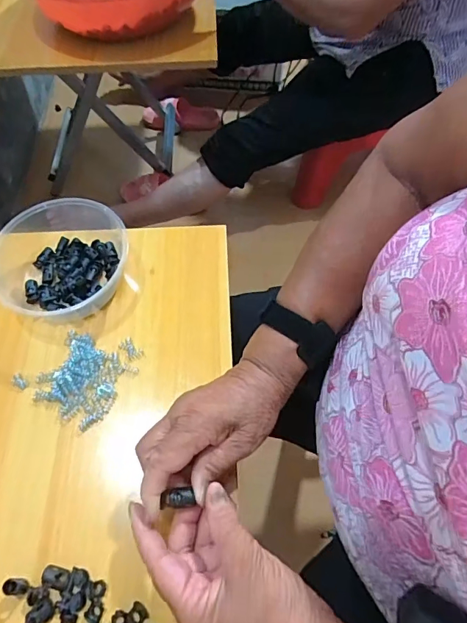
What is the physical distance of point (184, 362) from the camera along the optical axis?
0.45m

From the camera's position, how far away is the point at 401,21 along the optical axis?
2.366ft

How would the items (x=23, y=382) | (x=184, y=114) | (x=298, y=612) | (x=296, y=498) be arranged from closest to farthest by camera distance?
(x=298, y=612)
(x=23, y=382)
(x=296, y=498)
(x=184, y=114)

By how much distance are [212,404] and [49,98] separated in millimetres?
1354

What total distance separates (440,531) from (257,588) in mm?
119

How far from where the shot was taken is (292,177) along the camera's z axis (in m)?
1.21

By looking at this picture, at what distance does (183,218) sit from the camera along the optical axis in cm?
105.3

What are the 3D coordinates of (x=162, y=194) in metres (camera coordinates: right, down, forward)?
(-0.170, -0.279, 0.988)

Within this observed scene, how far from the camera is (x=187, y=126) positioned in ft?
4.21

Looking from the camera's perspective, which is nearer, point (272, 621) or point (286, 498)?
point (272, 621)

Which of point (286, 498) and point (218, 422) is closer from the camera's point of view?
point (218, 422)

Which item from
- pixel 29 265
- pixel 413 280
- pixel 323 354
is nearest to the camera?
pixel 413 280

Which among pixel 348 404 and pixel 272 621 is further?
pixel 348 404

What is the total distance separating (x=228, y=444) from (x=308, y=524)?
23.36 inches

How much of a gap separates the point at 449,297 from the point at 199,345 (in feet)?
0.90

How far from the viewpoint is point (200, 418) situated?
33.3 centimetres

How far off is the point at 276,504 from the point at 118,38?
877mm

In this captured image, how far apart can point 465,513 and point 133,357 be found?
0.30 m

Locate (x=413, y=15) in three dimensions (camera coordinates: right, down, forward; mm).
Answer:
(308, -508, 713)

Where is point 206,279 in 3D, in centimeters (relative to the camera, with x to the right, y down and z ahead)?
(-3.2, -3.8, 48.6)

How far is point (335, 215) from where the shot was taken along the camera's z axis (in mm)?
356

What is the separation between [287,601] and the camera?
0.29 metres

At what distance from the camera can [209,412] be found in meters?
0.34
